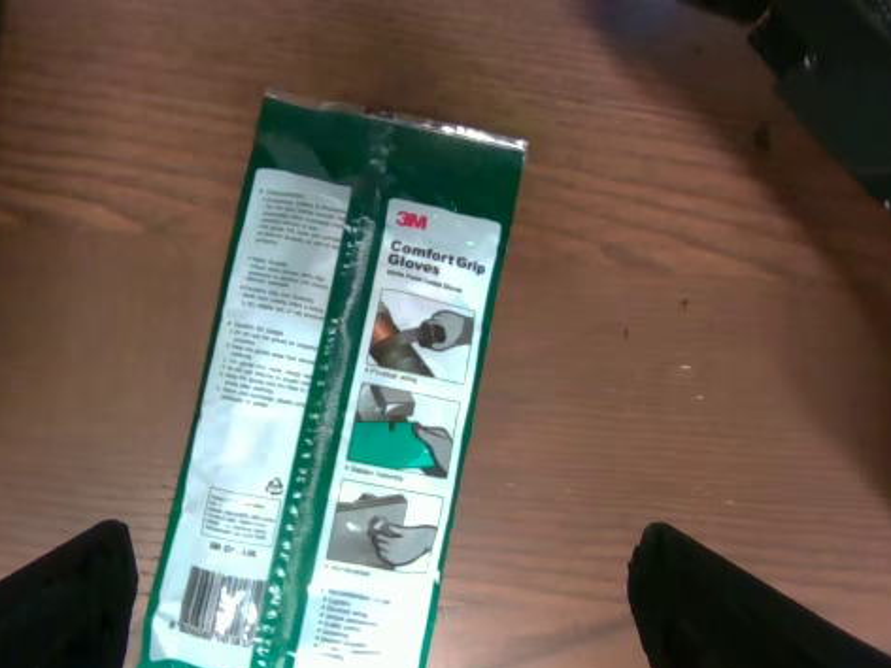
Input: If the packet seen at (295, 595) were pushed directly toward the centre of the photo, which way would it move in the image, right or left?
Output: right
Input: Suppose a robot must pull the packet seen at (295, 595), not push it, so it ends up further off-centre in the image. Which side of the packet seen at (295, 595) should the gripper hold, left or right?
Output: left
